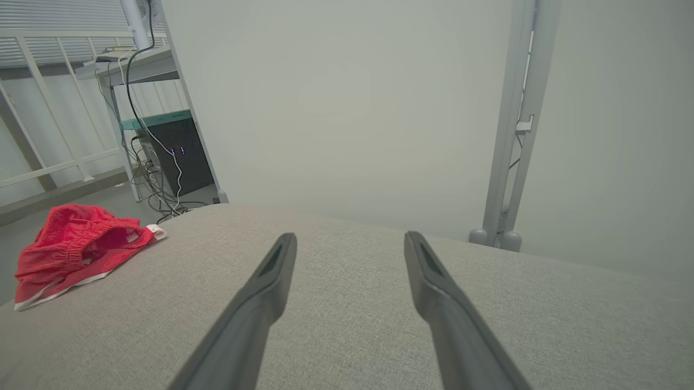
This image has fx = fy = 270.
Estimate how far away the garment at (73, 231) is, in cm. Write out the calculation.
Physical size ≈ 12.0 cm
Endpoints: (62, 205), (94, 280)
Size in the image = √((94 - 62)² + (280 - 205)²) = 82 px
Distance from the camera = focal length × physical size / size in the image = 270 × 12.0 / 82 = 39.5 cm
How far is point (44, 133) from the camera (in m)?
1.996
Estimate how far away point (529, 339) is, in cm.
23.3
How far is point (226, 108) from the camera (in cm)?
88.2
